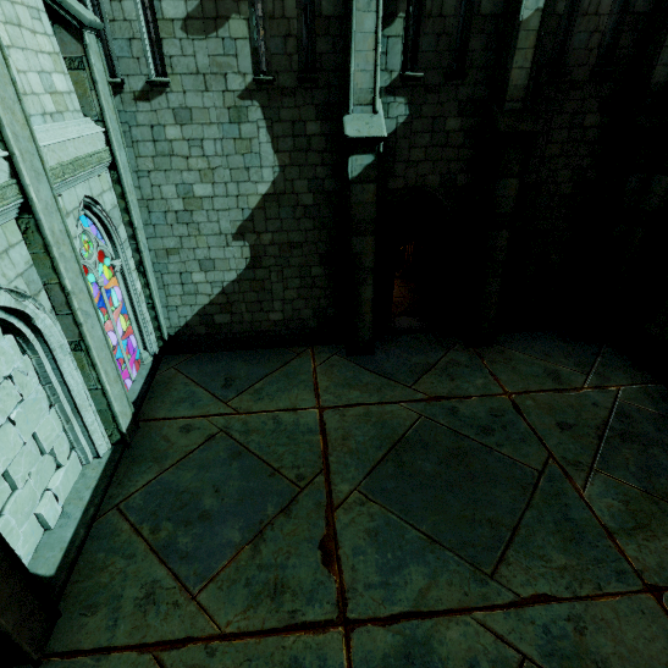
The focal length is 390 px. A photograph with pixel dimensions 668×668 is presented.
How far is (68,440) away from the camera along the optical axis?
6.81 m

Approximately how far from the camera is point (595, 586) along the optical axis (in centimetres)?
574

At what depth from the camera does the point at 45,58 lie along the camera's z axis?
621cm

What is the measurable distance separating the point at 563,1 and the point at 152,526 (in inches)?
487

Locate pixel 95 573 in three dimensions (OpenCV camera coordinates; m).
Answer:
(-3.51, 3.51, 5.75)

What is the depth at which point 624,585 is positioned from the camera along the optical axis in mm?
5765

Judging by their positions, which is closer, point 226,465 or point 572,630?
point 572,630

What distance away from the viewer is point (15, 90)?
4.76 meters

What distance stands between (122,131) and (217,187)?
2177mm

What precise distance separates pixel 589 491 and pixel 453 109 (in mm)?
7978

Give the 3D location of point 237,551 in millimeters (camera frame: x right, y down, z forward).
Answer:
(-1484, 3310, 6051)

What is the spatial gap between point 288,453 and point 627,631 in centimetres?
539

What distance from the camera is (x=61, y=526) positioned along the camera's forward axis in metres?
6.20

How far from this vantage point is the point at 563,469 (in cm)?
737

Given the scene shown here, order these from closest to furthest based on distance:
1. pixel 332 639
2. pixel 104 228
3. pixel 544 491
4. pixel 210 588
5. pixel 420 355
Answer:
pixel 332 639 → pixel 210 588 → pixel 544 491 → pixel 104 228 → pixel 420 355

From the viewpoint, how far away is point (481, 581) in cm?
576

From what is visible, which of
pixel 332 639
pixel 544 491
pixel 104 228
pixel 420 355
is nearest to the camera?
pixel 332 639

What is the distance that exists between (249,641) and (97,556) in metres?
2.72

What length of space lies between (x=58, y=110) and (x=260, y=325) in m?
6.08

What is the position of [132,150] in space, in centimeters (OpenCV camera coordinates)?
(-434, -395, 811)

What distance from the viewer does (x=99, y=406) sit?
7067 millimetres

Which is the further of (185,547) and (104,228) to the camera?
(104,228)

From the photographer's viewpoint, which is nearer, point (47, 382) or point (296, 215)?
point (47, 382)
